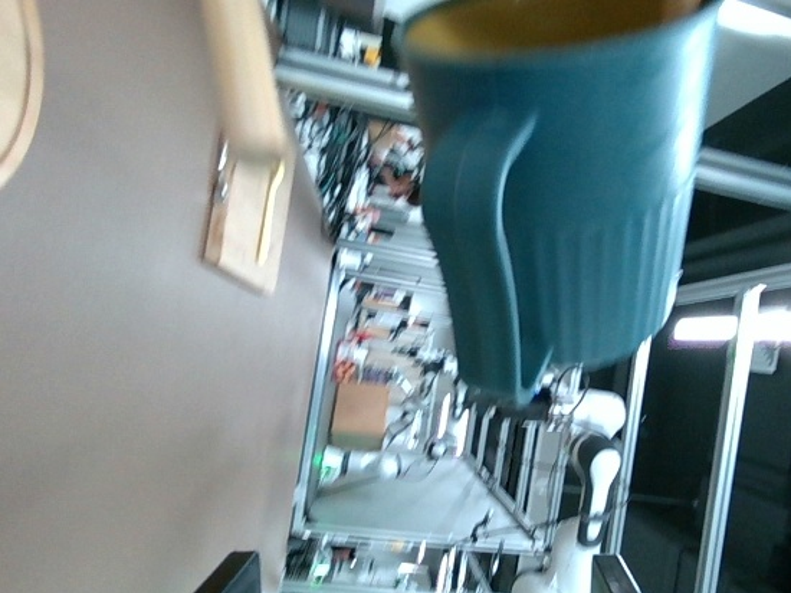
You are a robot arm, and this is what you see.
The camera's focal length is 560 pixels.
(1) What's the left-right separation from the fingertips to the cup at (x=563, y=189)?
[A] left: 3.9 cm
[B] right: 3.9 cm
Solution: [B] right: 3.9 cm
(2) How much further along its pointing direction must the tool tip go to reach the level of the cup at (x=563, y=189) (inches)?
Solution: 0.3 in
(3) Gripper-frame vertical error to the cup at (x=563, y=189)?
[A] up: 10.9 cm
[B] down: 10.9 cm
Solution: [A] up: 10.9 cm
